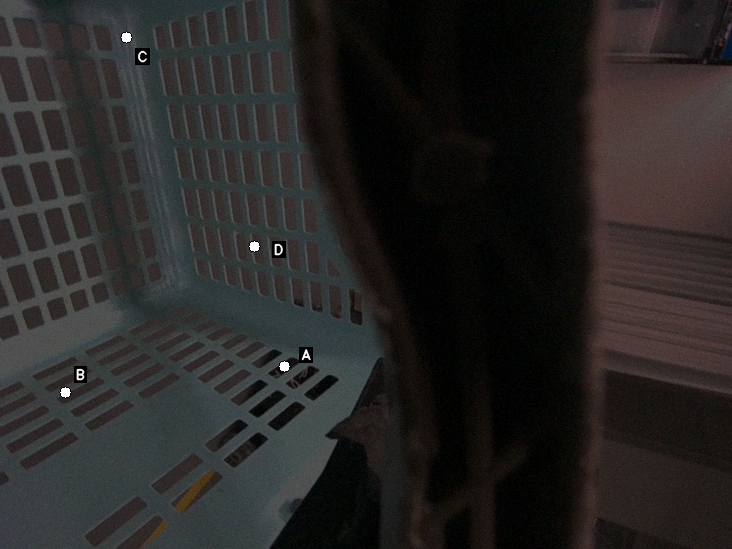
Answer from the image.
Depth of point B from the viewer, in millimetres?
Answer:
258
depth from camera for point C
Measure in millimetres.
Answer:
273
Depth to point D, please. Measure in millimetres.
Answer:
301
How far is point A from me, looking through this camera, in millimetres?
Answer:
272
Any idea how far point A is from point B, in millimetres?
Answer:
124
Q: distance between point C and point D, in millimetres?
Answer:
146
